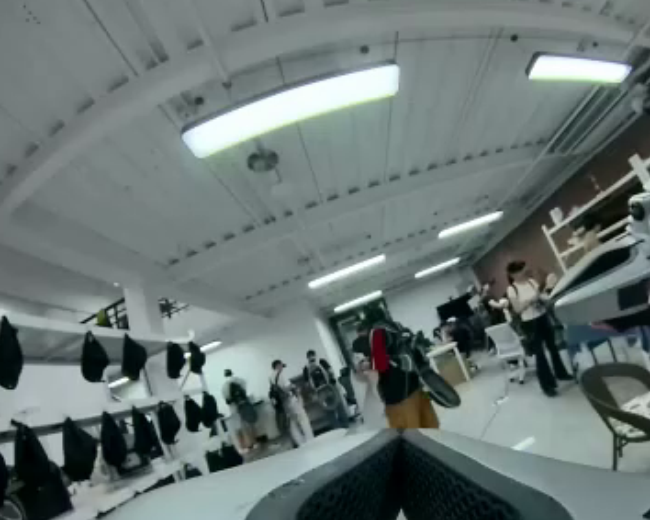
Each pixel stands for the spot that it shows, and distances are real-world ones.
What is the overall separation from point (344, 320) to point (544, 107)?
471.2 centimetres

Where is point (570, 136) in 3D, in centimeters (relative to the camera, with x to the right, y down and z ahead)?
(300.5, -172.0, 258.2)

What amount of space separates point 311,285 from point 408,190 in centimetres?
203.2

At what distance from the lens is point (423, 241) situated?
15.660 feet

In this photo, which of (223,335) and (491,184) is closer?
(491,184)

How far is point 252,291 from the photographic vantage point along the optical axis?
15.979ft

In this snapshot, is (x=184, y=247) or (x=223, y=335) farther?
(x=223, y=335)

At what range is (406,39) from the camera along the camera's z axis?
155.0 cm

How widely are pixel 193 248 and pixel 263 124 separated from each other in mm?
2050

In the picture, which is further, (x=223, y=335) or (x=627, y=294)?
(x=223, y=335)

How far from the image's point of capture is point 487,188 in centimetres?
397.5

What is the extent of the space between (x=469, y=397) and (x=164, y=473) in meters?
3.827

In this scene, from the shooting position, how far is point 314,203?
313.2 centimetres

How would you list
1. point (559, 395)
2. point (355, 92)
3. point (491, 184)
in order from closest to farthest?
point (355, 92)
point (559, 395)
point (491, 184)

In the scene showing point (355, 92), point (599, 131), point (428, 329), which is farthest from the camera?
point (428, 329)

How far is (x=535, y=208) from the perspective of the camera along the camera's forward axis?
4.398 meters

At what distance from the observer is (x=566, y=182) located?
3697 mm

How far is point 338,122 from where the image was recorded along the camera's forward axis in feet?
7.058

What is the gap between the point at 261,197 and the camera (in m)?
2.745

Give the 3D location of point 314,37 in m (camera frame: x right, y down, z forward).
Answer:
(-0.103, -1.129, 1.264)

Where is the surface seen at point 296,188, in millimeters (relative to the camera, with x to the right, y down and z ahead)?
(-290, -705, 2786)

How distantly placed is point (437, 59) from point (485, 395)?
13.129 feet

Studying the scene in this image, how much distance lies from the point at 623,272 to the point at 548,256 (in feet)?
18.480
